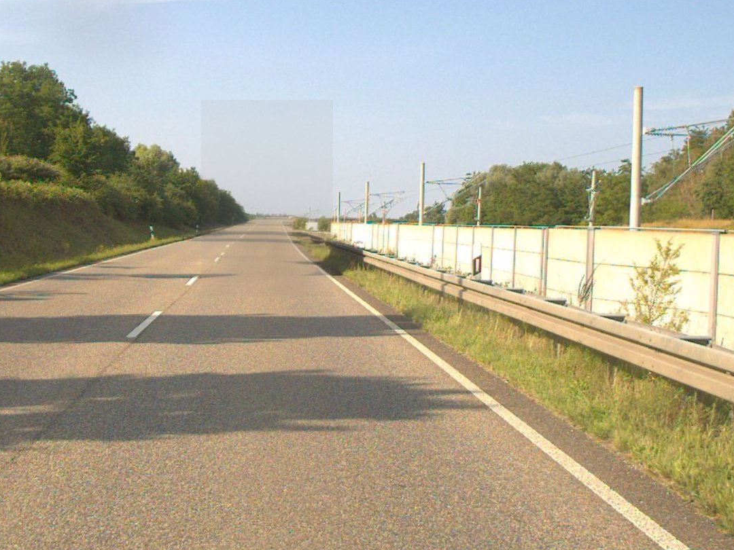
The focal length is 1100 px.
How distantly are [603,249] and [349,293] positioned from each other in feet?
39.9

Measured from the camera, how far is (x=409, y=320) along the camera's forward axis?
57.9ft

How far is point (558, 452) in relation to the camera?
767 centimetres

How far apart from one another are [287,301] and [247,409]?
40.5 feet

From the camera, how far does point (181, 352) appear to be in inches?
503

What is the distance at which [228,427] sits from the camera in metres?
8.21

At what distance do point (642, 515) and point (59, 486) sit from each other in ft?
10.6

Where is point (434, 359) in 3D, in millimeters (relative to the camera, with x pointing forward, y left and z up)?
(12462, -749, -904)

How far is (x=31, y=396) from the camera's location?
9.36m

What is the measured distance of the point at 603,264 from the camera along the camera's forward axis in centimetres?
3354

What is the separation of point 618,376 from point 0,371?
6.10m

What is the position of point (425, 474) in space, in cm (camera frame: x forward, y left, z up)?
(686, -35, -117)

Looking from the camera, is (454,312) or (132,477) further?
(454,312)

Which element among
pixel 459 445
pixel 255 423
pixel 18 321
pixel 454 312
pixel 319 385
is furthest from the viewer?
pixel 454 312

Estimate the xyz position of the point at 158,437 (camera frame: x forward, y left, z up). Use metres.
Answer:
(7.77, 1.48, -1.10)

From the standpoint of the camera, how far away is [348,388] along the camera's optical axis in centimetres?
1041

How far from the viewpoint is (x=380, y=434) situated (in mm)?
8092

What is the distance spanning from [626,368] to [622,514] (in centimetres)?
487

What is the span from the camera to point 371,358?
41.3ft

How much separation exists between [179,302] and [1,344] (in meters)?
7.34

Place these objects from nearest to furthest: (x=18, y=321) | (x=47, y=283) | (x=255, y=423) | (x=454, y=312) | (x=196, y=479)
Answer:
1. (x=196, y=479)
2. (x=255, y=423)
3. (x=18, y=321)
4. (x=454, y=312)
5. (x=47, y=283)

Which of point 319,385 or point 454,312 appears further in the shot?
point 454,312
